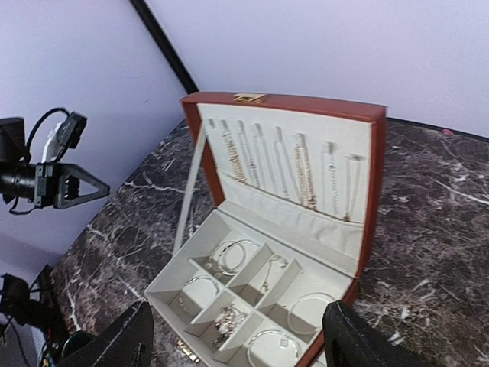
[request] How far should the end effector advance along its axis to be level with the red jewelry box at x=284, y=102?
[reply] 15.1 cm
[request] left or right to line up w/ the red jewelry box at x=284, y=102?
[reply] Right
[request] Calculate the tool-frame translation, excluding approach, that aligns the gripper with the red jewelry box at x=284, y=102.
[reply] Right 3.8 cm / up 5.9 cm
